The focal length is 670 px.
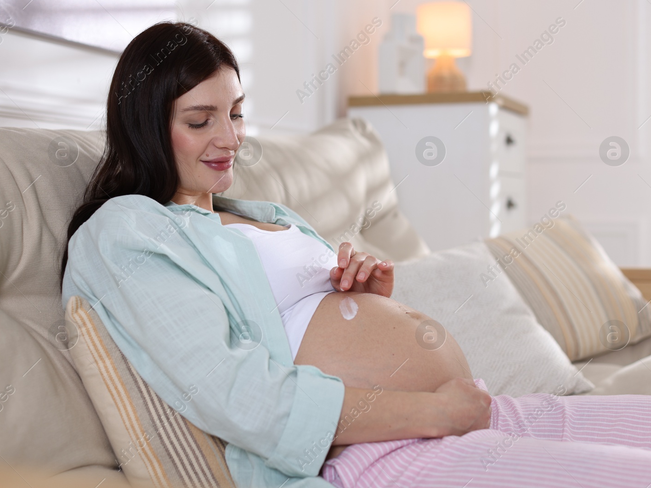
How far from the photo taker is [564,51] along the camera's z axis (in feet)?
10.8

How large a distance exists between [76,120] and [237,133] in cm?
53

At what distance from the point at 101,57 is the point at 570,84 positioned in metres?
2.49

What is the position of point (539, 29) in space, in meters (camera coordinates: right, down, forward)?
(1.07, -1.07, 3.33)

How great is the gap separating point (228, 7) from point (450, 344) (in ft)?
4.70

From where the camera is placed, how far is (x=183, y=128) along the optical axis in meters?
1.10

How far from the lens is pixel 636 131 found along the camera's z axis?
323 cm

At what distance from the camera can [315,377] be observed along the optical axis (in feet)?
2.87

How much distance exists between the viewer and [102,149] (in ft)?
3.86

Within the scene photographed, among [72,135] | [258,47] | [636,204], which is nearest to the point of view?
[72,135]

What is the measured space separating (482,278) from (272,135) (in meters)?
0.80

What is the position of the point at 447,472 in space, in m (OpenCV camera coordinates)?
(0.15, 0.27, 0.80)

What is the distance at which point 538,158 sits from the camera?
133 inches

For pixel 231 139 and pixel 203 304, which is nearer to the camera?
pixel 203 304

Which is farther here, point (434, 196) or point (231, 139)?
point (434, 196)

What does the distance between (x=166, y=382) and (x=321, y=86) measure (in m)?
1.99

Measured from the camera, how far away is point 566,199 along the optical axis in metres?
3.35

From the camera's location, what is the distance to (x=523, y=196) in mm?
2981

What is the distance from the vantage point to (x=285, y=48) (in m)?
2.42

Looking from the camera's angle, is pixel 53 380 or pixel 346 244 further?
pixel 346 244

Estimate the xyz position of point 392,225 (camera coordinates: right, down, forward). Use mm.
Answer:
(204, -58, 2043)

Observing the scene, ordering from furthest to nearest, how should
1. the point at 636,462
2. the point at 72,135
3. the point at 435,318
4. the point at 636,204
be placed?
the point at 636,204 > the point at 435,318 > the point at 72,135 > the point at 636,462

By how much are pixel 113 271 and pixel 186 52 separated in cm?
40
